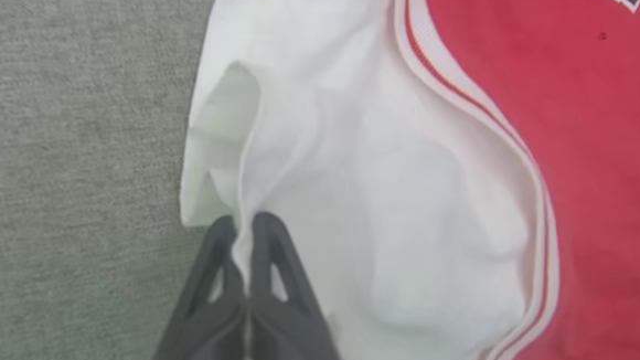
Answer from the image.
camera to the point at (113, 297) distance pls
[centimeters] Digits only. 13.3
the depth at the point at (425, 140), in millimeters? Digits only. 157
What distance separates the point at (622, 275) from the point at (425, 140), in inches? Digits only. 3.9
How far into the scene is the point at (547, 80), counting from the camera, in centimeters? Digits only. 19.5
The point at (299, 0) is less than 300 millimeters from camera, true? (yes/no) yes
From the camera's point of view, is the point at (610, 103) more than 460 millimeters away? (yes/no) no
